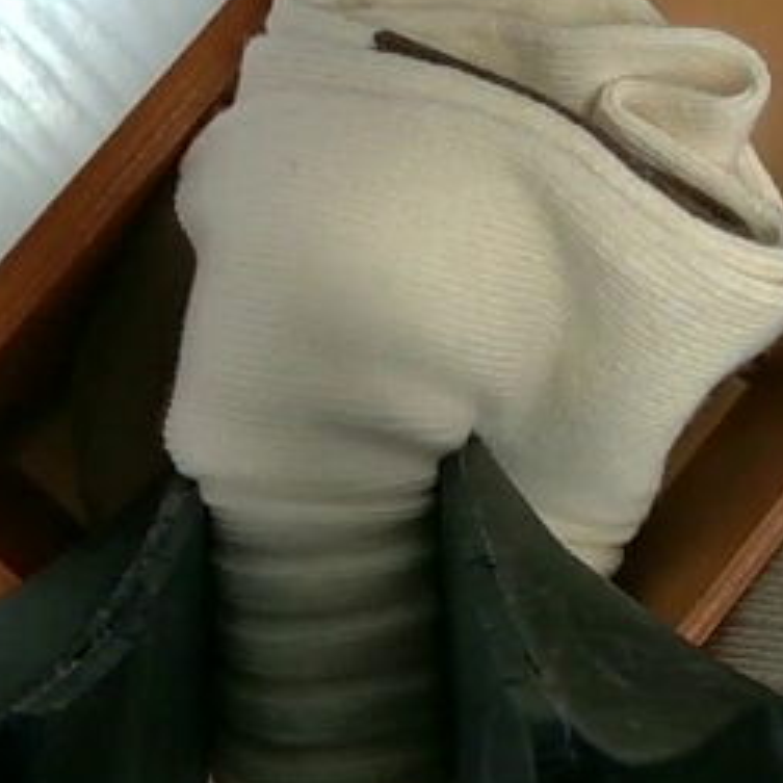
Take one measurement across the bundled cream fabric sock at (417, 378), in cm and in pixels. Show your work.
True span ~ 6.3 cm
Edges: (176, 207), (634, 532)
Span in the image = sqrt((634 - 176)**2 + (532 - 207)**2) = 562 px
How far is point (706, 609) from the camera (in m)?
0.148
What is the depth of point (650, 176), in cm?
13.2
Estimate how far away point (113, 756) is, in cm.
7.6
